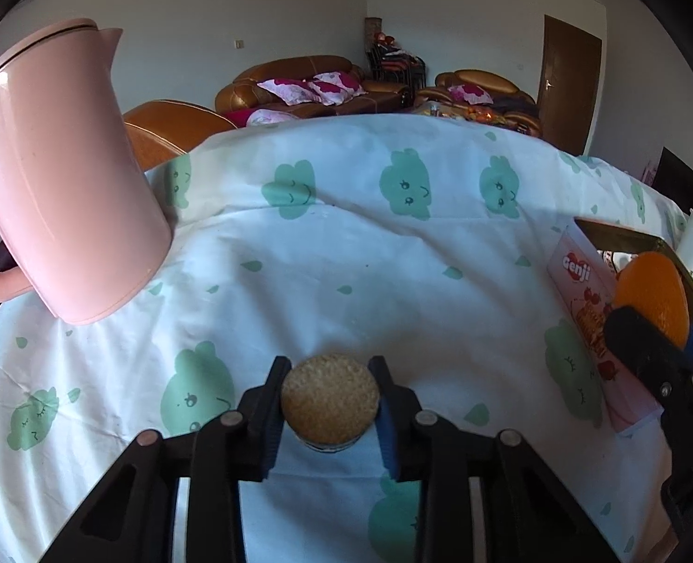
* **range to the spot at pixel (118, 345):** 13.7cm.
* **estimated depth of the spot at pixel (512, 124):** 241.1cm.
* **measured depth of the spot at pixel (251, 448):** 6.6cm.
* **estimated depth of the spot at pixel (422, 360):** 13.7cm.
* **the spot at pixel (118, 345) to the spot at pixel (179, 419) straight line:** 7.6cm.
